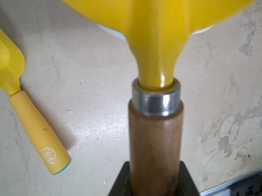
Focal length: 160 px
Which is farther out, point (9, 143) or the table at (244, 87)? Answer in JSON. Answer: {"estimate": "table at (244, 87)"}
Depth reading at point (54, 53) in millimeters? Answer in JSON. Answer: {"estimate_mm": 209}
What is the true 3D distance from point (90, 150) to point (251, 153) in millimeters? Answer in JSON. Answer: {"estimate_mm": 317}
Can you measure point (54, 53) to the table at (244, 87) in millimeters? Answer in JSON. Answer: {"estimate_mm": 311}
Estimate how far point (10, 141) lies from point (78, 62) in the physical scene. Report lengths in millimeters. Answer in JSON. Answer: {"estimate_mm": 123}
Compute the depth of point (78, 62) in camera coordinates. Report lengths in millimeters. Answer in JSON. Answer: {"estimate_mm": 217}
point (251, 153) further than 200 mm from cam
Answer in JSON. Answer: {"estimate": true}
